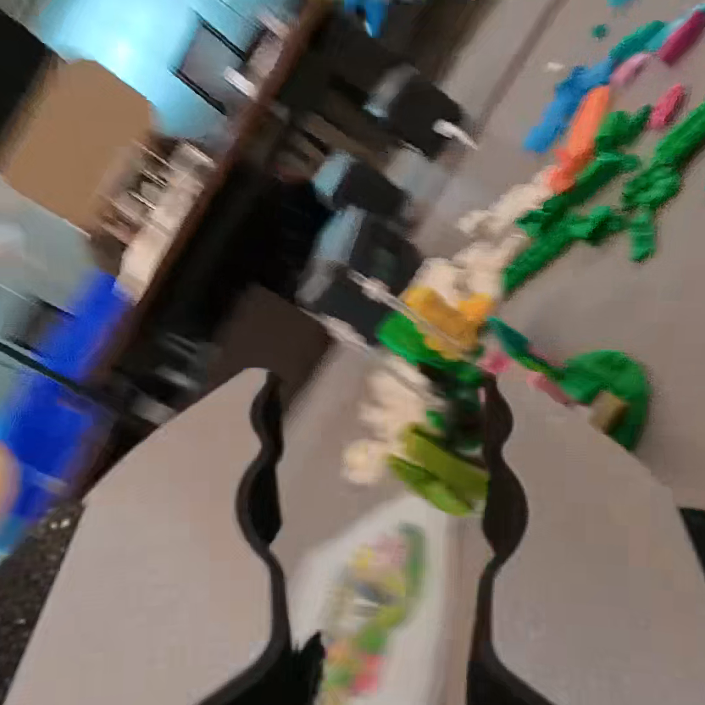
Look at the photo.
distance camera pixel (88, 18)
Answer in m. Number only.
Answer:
3.653
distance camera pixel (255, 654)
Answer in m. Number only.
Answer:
0.069
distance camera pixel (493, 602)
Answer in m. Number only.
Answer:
0.075
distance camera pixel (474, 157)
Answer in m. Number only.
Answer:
0.517
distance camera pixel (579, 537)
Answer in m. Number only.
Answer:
0.084
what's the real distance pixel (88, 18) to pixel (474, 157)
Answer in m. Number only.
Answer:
3.731
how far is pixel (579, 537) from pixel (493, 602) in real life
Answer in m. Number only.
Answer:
0.017
